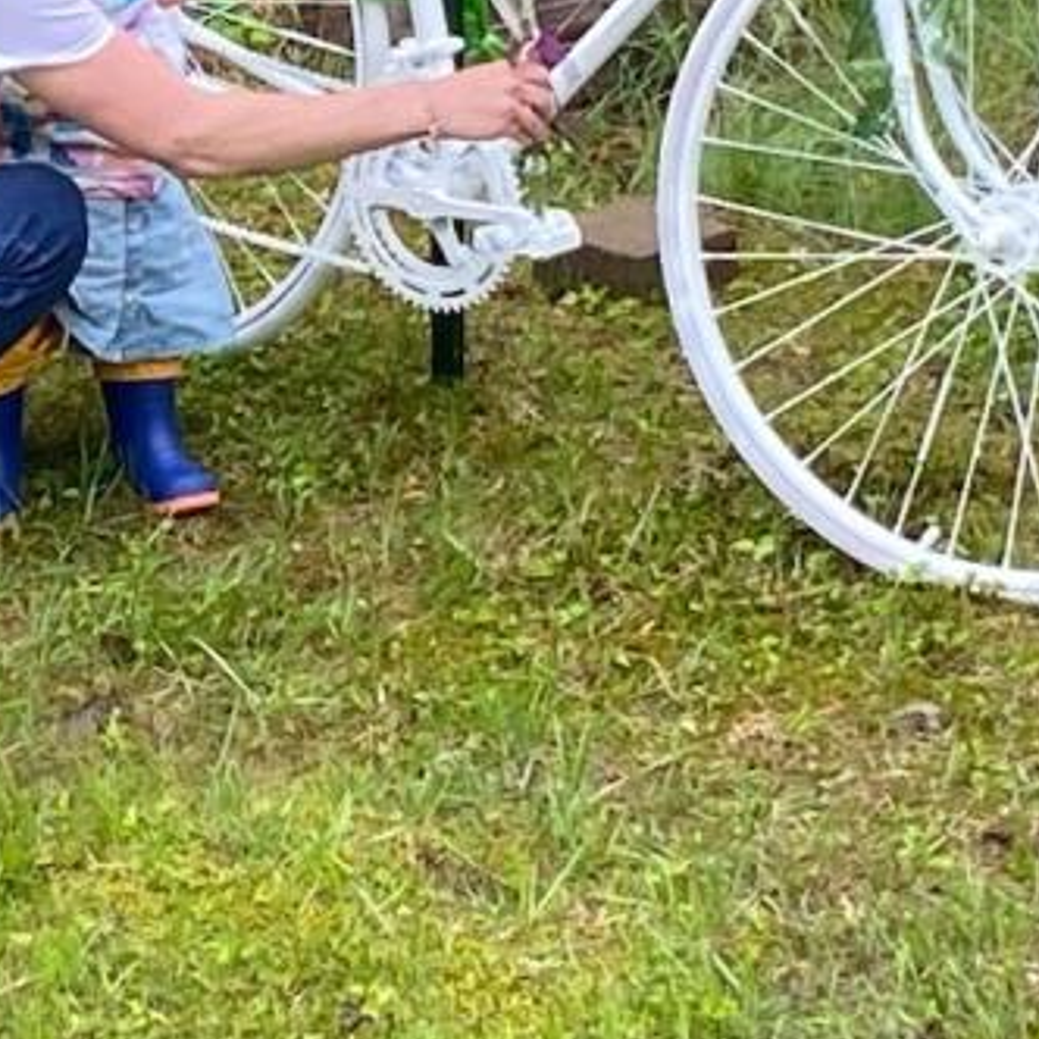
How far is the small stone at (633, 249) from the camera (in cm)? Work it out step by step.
Opposite edges: (539, 266), (725, 283)
True span: about 24.8 cm
Span in the image = sqrt((725 - 539)^2 + (283 - 266)^2) = 187 px
Focal length: about 3270 px
Depth = focal length * true span / span in the image = 3270 * 24.8 / 187 = 433.7 cm
